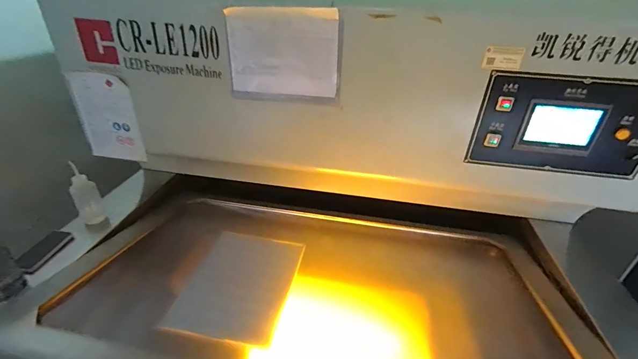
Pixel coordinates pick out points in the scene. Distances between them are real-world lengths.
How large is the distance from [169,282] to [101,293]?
0.189 m

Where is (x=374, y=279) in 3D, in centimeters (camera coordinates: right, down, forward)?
(22.5, 41.0, 131.8)

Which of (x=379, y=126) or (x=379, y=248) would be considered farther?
(x=379, y=248)

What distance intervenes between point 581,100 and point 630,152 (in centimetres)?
19.7

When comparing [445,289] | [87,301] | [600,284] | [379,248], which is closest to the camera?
[87,301]

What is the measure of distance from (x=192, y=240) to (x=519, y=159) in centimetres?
107.0

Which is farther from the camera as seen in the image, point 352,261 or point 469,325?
point 352,261

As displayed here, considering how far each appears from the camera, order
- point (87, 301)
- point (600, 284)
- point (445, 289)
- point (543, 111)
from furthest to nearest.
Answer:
point (600, 284) > point (445, 289) > point (87, 301) > point (543, 111)

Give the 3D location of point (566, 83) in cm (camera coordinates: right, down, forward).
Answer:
(58.8, -22.8, 76.6)

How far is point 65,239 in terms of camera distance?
951 millimetres

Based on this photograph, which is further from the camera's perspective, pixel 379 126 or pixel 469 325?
pixel 469 325

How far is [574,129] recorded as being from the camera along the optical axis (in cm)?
80.9

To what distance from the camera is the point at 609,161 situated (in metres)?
0.833

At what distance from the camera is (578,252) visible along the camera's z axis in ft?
5.114

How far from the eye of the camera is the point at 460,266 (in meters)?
1.167

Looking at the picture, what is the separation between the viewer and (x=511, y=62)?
757 millimetres

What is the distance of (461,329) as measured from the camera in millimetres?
1118

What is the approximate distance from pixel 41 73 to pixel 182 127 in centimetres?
46.2

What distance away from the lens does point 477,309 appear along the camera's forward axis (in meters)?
1.098

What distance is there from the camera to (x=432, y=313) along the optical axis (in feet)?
3.926

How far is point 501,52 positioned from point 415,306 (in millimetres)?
921

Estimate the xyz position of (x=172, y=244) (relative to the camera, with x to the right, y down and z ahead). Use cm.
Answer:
(-50.4, 22.2, 110.5)

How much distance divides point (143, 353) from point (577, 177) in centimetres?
121.2
